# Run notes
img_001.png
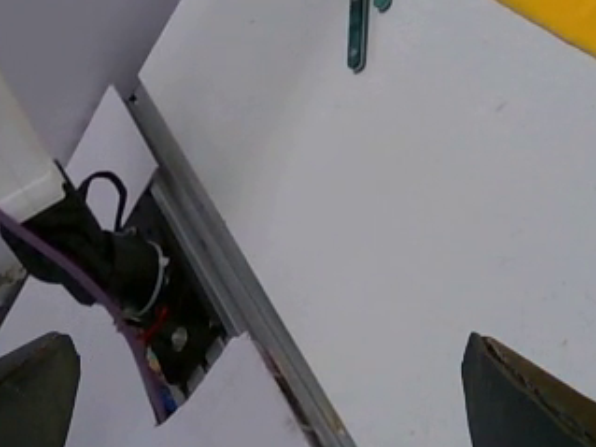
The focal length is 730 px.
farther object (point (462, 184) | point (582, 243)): point (462, 184)
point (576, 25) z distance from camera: 39.9 centimetres
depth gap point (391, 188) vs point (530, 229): 8.6 centimetres
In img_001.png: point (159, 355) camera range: 59.7 centimetres
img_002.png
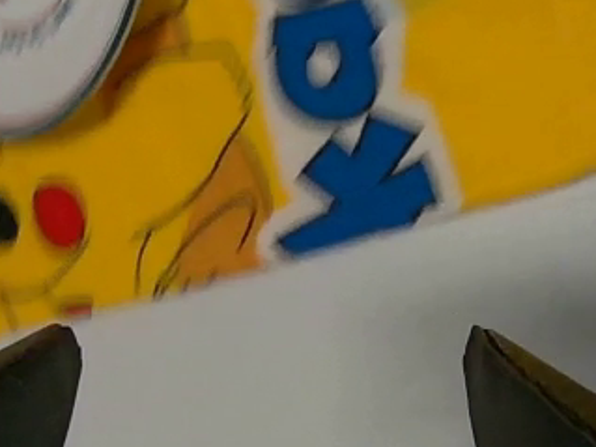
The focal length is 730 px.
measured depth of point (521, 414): 11.4 centimetres
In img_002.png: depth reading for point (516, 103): 24.8 centimetres
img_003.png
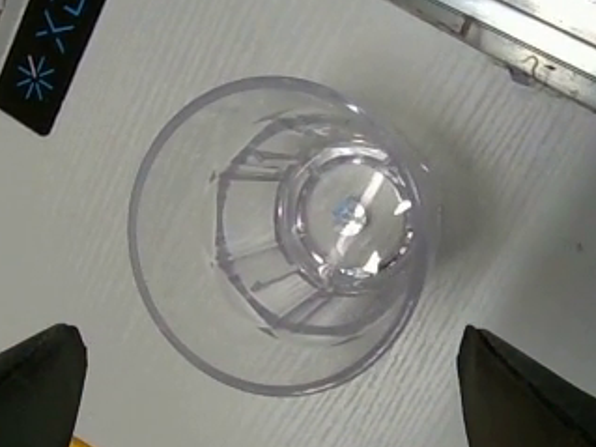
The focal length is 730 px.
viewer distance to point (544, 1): 25.4 centimetres
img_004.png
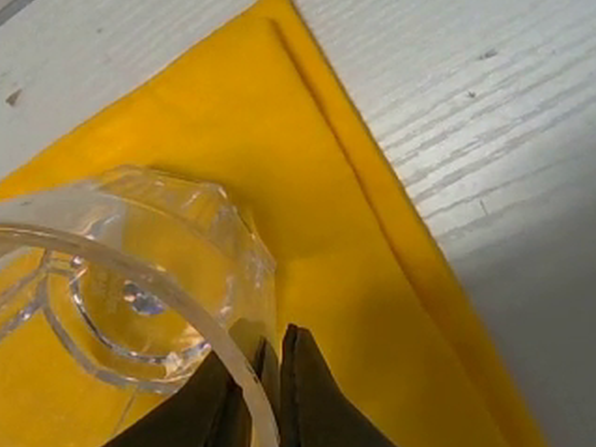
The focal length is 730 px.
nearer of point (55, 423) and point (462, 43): point (462, 43)
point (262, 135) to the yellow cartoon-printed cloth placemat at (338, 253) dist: 3.8 centimetres
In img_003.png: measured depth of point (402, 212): 26.8 centimetres
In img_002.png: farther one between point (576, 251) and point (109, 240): point (109, 240)
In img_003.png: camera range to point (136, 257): 30.6 centimetres
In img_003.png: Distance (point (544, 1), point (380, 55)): 5.9 centimetres
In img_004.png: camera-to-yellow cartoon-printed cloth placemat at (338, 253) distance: 19.3 centimetres
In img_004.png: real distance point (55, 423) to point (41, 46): 11.4 centimetres
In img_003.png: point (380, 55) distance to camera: 26.7 centimetres
